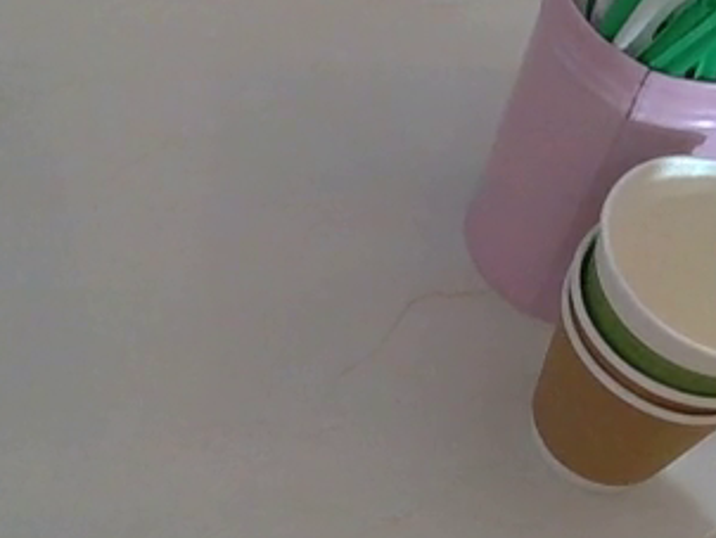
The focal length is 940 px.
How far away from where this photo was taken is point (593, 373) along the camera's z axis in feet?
1.075

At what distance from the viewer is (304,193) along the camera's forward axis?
0.480 metres

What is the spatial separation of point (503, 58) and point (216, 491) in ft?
1.058

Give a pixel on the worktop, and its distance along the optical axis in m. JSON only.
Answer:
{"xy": [110, 214], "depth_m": 0.455}

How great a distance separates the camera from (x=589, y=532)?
0.386 m

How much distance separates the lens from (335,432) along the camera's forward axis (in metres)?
0.400

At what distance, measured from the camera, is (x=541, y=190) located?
399 mm

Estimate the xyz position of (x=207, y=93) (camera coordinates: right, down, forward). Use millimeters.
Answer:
(-81, -95, 514)

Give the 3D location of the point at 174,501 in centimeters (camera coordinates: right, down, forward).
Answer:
(-7.3, 9.3, 37.2)

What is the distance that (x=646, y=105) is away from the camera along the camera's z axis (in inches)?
13.41

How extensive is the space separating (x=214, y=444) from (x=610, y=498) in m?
0.171

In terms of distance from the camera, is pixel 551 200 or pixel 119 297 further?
pixel 119 297

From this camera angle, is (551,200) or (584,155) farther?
(551,200)

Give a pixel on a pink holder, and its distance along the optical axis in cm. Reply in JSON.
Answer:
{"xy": [570, 176], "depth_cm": 38.2}

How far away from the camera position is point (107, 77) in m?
0.512

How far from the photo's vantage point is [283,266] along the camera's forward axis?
45.0 cm

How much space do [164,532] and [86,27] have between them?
302 millimetres

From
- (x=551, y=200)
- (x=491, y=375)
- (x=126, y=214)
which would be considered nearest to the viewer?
(x=551, y=200)

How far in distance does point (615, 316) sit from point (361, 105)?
255 millimetres
